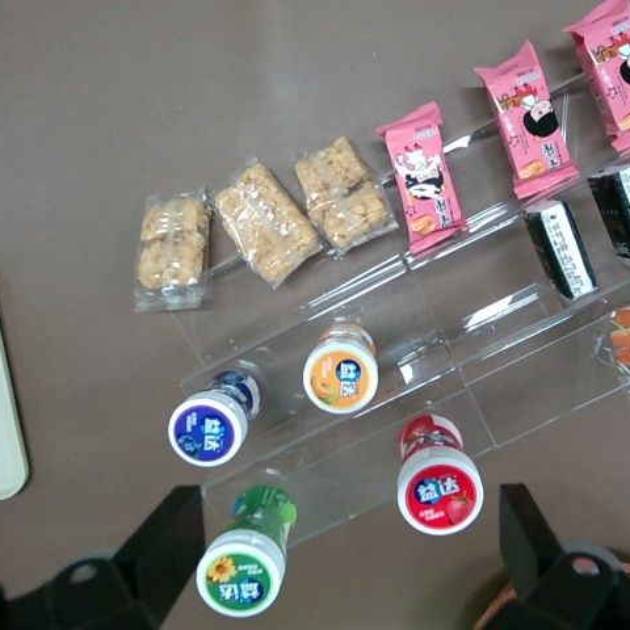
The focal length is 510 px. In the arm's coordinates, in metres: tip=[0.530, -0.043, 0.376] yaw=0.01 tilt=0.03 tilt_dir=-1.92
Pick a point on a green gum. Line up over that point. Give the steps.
Green gum: pixel (244, 558)
Going straight down, the gripper lands at: (383, 310)
Offset right in the picture ≈ -0.087 m
Offset up in the picture ≈ -0.127 m
Picture right, in the arm's axes = (cos(yaw), sin(yaw)) = (cos(0.01), sin(0.01)) = (1.000, 0.010)
Picture up, in the arm's axes = (-sin(yaw), cos(yaw)) = (-0.010, 1.000)
Move = offset right × picture right + offset up × picture up = -0.087 × (1.000, 0.010) + (-0.127) × (-0.010, 1.000) = (-0.086, -0.128) m
New position = tip + move = (0.530, -0.043) + (-0.086, -0.128) = (0.444, -0.171) m
Distance to move = √((-0.086)² + (-0.128)²) = 0.154 m
Lined up before moving (within 0.02 m)? 0.154 ≥ 0.02, so no
